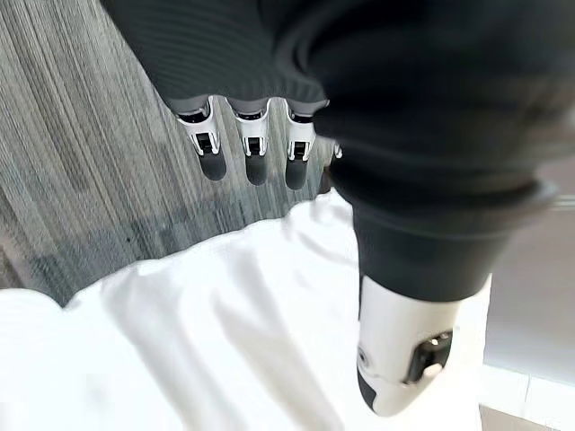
The distance from the camera to the surface at column 130, row 204 is 53 centimetres.
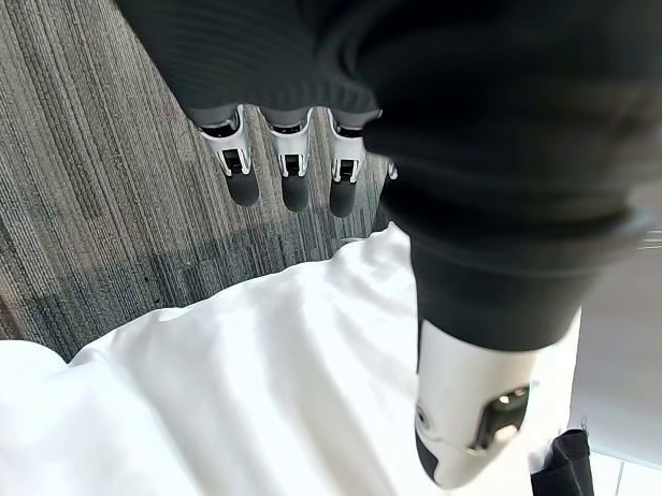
The distance from the camera to the surface at column 75, row 312 is 55 centimetres.
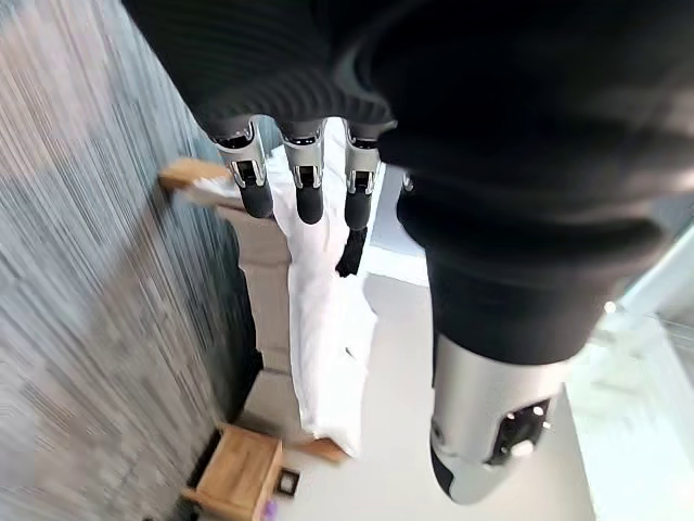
The distance from the camera to the surface at column 487, row 470 is 7 centimetres.
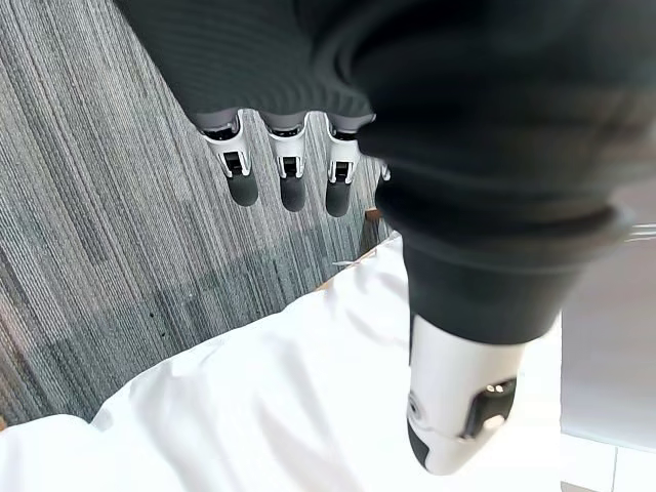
The distance from the camera to the surface at column 250, row 88 is 7 centimetres.
